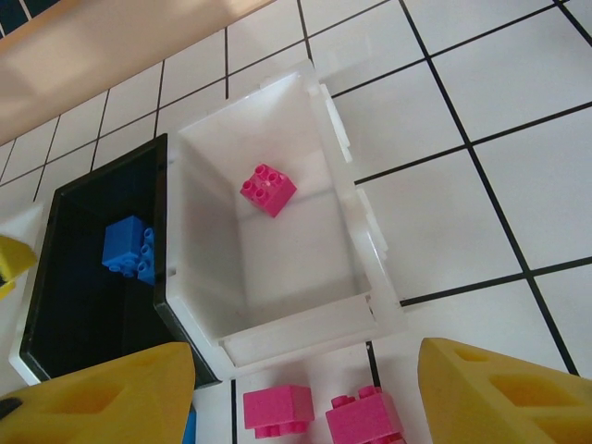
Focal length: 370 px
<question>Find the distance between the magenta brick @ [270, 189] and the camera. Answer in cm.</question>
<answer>28.9 cm.</answer>
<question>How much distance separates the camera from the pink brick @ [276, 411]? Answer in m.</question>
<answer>0.203 m.</answer>
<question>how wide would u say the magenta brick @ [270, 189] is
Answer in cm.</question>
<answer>3.6 cm.</answer>
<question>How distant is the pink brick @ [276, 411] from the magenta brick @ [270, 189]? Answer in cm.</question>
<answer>15.8 cm.</answer>
